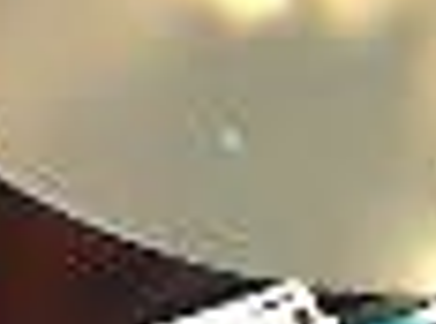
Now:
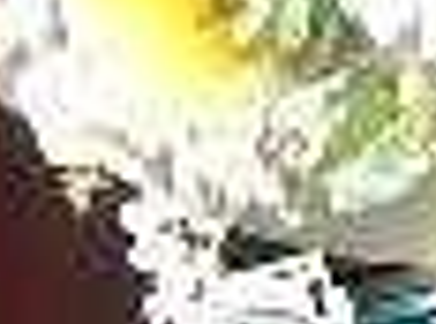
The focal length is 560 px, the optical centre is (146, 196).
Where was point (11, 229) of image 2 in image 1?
out of view
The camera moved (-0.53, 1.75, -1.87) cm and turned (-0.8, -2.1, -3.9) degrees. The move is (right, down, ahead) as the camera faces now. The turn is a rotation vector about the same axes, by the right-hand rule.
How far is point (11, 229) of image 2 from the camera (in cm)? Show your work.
Match in image 1: out of view, so can't triangulate
Depth ≈ 112.1 cm
